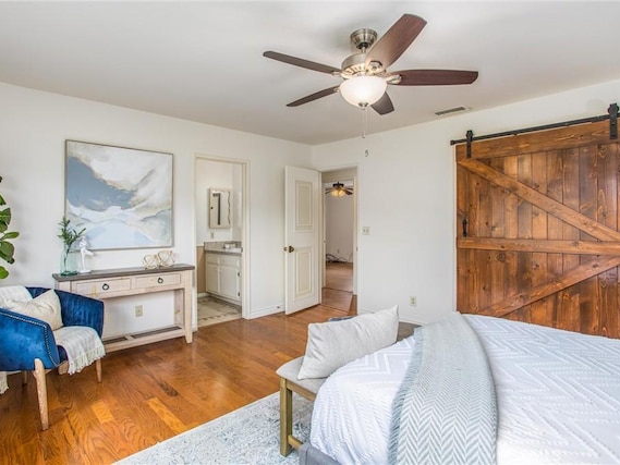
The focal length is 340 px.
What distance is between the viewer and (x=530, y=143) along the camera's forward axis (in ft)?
10.6

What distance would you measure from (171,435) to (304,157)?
4.01m

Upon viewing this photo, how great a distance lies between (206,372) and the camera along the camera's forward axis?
282 centimetres

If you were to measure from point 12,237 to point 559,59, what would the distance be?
4.12m

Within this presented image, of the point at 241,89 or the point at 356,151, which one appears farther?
the point at 356,151

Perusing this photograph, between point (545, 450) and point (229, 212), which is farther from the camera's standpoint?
point (229, 212)

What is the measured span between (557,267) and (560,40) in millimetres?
1844

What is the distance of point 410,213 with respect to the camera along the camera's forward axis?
4.18 metres

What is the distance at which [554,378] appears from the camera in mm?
1391

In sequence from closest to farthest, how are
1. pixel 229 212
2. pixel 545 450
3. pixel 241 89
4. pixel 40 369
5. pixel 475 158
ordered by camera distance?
pixel 545 450
pixel 40 369
pixel 241 89
pixel 475 158
pixel 229 212

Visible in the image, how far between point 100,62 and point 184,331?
2.54 m

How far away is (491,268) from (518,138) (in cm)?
125

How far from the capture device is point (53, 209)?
2954mm

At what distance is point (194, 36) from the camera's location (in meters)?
2.06

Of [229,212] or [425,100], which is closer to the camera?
[425,100]

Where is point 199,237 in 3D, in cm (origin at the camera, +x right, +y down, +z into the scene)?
(-183, 9, 562)

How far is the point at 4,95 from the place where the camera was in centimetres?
271

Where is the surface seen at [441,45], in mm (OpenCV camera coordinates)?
(841, -1202, 2243)

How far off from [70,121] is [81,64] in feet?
2.84

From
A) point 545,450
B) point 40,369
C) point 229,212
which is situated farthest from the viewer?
point 229,212

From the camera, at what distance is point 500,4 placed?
6.06ft

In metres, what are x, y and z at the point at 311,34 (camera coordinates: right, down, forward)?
(0.00, -1.19, 2.06)

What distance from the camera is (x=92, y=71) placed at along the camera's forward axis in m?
2.51
